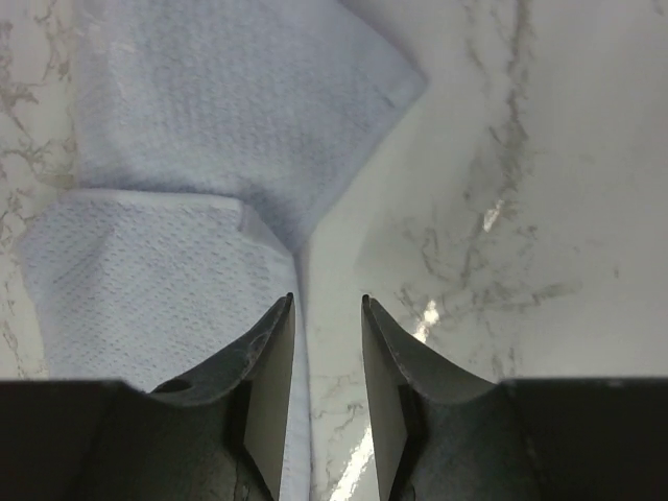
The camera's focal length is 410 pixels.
(1) What depth does the camera see the towel seen at [256, 101] at?
Solution: About 17.2 cm.
(2) So is the towel seen at [256, 101] left of the fingers, or right of them?
Solution: Left.
